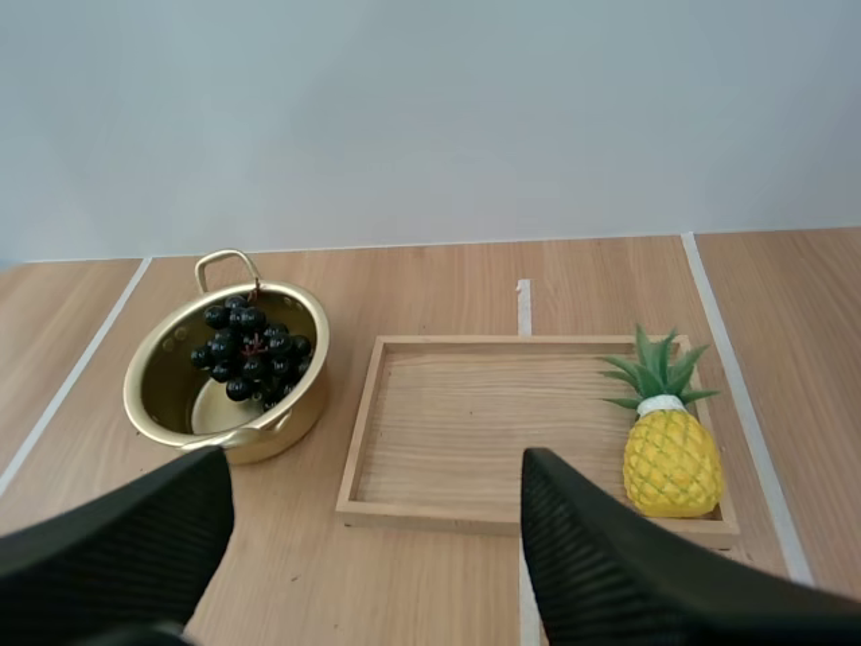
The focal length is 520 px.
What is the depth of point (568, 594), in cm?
8.4
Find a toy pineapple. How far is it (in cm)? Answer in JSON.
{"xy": [674, 477], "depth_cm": 30.6}
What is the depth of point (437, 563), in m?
0.354
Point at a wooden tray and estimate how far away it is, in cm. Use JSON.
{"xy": [452, 407], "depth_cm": 42.4}
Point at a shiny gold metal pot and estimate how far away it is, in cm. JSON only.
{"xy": [178, 407], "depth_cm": 44.9}
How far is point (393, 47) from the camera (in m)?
0.413
